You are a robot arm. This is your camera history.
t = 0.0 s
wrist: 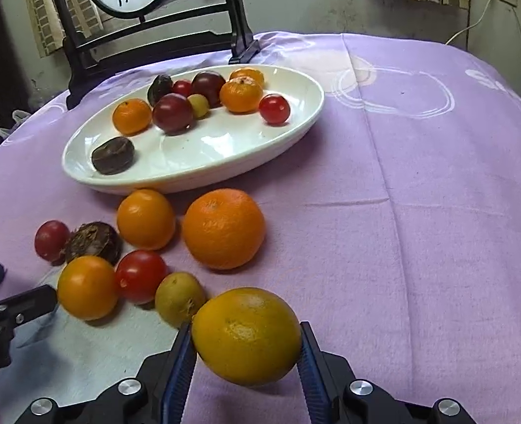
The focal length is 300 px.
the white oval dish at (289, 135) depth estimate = 20.1 cm.
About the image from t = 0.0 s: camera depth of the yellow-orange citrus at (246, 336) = 9.1 cm.
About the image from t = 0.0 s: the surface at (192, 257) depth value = 16.3 cm.
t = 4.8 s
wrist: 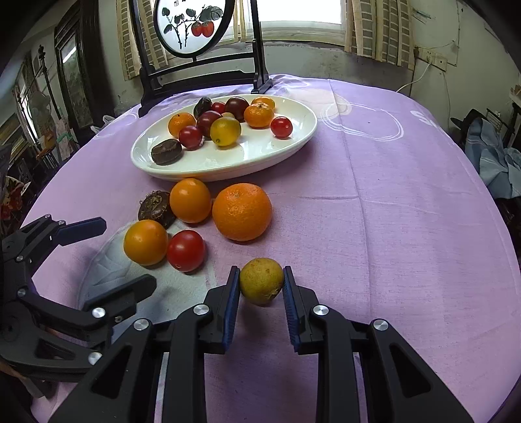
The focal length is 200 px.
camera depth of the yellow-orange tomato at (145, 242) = 13.2 cm.
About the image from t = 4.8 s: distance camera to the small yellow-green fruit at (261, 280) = 10.6 cm.
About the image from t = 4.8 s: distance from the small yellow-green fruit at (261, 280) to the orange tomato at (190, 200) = 9.2 cm.
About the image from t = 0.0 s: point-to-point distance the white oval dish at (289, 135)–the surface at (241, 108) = 11.4 cm.
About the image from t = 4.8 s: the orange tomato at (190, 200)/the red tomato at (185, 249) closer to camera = The red tomato.
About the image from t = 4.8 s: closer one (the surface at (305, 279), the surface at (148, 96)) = The surface at (305, 279).
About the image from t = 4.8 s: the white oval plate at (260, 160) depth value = 16.7 cm.
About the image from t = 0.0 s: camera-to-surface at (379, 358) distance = 12.2 cm.
